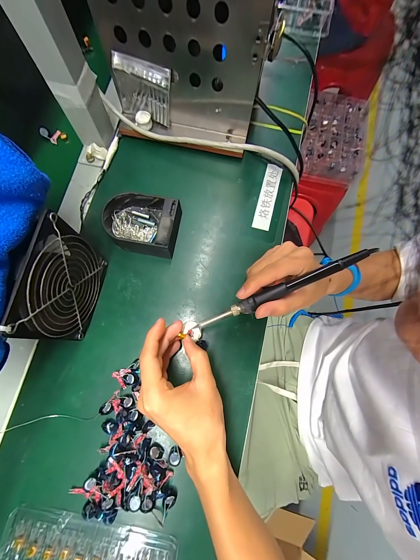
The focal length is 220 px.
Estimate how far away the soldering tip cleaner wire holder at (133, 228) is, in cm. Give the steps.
Edge pixels: (102, 213), (179, 228)
True span ≈ 11.1 cm
Span in the image = sqrt((179 - 102)^2 + (228 - 213)^2) = 78 px
Depth = focal length * true span / span in the image = 220 * 11.1 / 78 = 31.3 cm
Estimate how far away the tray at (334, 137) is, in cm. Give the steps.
Edge pixels: (346, 96), (325, 178)
True span ≈ 27.9 cm
Span in the image = sqrt((346 - 325)^2 + (178 - 96)^2) = 85 px
Depth = focal length * true span / span in the image = 220 * 27.9 / 85 = 72.2 cm
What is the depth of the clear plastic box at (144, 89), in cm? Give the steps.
Edge pixels: (112, 51), (168, 127)
True span ≈ 13.4 cm
Span in the image = sqrt((168 - 112)^2 + (127 - 51)^2) = 94 px
Depth = focal length * true span / span in the image = 220 * 13.4 / 94 = 31.4 cm
